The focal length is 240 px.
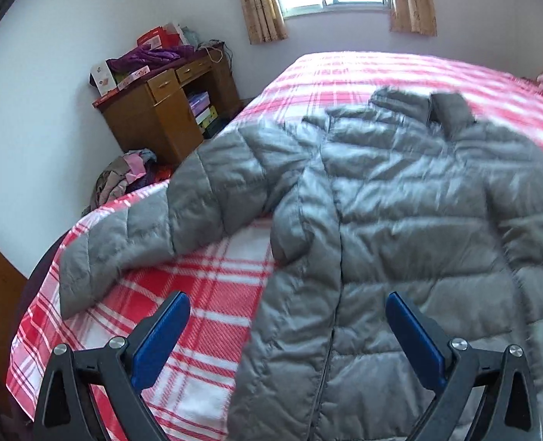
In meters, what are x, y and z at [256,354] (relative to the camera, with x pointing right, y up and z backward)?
(-0.011, -0.093, -0.147)

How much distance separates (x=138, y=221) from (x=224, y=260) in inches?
5.38

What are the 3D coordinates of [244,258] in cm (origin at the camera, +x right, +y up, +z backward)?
(-2.8, -3.8, -23.3)

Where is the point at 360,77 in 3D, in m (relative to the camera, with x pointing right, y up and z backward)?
(0.250, 0.413, -0.556)

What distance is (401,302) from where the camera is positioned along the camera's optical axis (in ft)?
0.302

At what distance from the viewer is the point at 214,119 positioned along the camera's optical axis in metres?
1.804

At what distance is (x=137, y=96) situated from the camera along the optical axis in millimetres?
1088

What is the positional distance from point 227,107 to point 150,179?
37.73 inches

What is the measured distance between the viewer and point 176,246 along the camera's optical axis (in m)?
0.242

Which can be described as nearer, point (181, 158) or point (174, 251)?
point (174, 251)

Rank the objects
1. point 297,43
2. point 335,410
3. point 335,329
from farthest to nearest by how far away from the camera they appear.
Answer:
1. point 297,43
2. point 335,329
3. point 335,410

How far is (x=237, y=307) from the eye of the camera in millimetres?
199

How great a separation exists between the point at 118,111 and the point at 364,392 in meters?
1.731

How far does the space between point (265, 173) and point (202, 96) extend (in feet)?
5.585

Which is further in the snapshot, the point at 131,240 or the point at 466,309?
the point at 131,240

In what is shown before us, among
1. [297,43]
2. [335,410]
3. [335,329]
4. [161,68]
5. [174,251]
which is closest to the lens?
[335,410]

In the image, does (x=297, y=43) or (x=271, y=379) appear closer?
(x=271, y=379)

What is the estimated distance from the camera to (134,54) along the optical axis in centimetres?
104.5

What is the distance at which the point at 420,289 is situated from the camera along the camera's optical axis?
0.150 m

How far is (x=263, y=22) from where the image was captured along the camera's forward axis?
54.90 inches

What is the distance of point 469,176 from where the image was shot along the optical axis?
19.2 cm

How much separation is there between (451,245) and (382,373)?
0.391 ft

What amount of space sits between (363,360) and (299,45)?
6.956 feet
